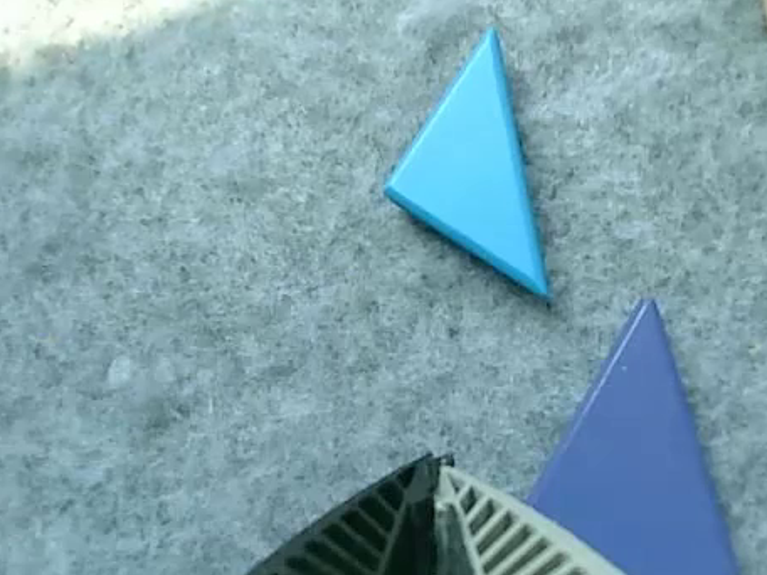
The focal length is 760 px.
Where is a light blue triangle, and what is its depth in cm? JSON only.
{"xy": [471, 177], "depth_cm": 12.8}
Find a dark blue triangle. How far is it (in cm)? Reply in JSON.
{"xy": [640, 463], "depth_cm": 11.9}
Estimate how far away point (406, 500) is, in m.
0.11
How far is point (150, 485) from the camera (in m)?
0.15
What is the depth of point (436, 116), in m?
0.13
